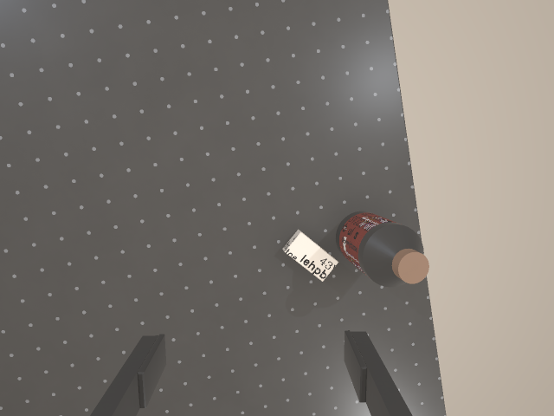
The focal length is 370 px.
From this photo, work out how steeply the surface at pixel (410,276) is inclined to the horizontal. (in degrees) 0
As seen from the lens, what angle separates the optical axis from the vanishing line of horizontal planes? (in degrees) 79
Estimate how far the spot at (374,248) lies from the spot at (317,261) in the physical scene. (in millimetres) 98
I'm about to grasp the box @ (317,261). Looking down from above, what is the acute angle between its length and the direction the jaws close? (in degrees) 40
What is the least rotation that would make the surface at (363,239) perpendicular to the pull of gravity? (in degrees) 88
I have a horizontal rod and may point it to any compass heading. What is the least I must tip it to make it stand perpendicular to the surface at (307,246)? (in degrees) 90
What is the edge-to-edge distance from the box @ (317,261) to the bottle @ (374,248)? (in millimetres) 10
